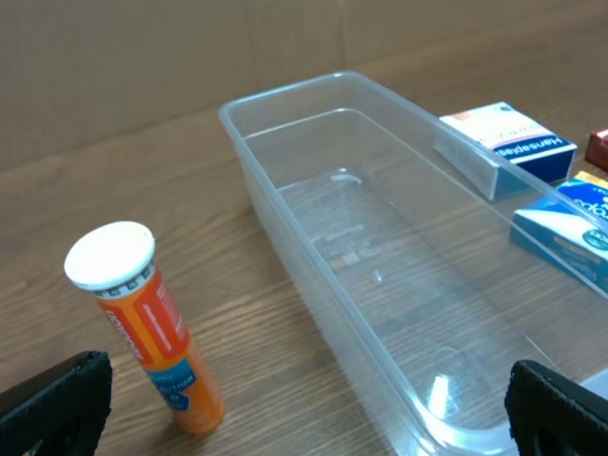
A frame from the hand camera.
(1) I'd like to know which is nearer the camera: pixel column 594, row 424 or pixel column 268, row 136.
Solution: pixel column 594, row 424
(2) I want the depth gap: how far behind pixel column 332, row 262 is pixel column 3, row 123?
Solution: approx. 0.172 m
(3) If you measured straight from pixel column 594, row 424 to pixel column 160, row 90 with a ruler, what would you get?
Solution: approx. 0.592 m
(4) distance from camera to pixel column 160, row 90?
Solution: approx. 0.561 m
